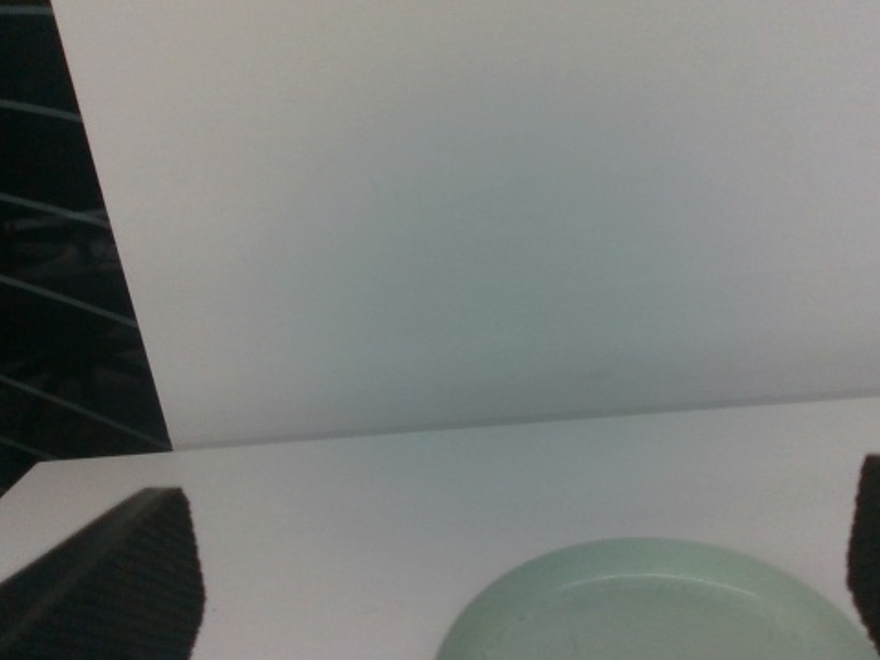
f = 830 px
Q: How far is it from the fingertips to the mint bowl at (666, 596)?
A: Around 31.4 centimetres.
